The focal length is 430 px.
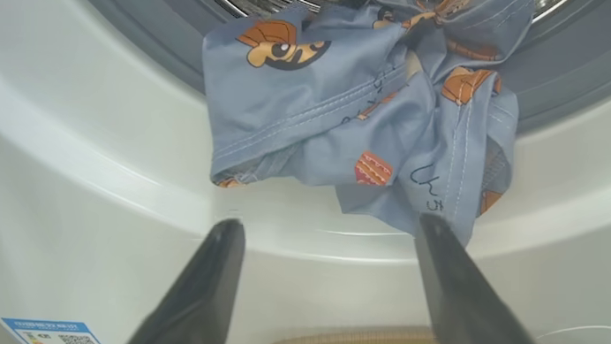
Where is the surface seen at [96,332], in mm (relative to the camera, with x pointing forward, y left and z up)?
(353, 161, -124)

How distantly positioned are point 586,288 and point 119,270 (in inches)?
12.19

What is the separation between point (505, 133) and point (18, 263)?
0.30m

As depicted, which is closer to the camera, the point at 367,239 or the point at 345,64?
the point at 345,64

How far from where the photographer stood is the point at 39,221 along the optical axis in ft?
0.83

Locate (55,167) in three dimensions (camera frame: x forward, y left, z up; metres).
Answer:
(0.222, 0.123, 0.002)

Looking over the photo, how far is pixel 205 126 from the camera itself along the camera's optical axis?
220 mm

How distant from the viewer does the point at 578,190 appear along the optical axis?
236 mm

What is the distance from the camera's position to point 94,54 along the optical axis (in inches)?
7.54

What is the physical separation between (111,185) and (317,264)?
12.6 cm

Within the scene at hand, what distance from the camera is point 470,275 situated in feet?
0.26

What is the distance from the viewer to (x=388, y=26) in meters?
0.19

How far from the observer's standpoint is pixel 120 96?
8.18 inches

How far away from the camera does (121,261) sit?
0.916 feet

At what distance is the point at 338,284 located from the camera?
291 mm

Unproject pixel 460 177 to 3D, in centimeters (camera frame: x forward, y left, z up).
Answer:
(19.7, -7.2, -0.3)

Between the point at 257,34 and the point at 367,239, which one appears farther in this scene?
the point at 367,239

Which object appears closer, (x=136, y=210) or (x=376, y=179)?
(x=376, y=179)

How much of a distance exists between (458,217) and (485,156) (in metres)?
0.03

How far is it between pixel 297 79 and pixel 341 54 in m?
0.02
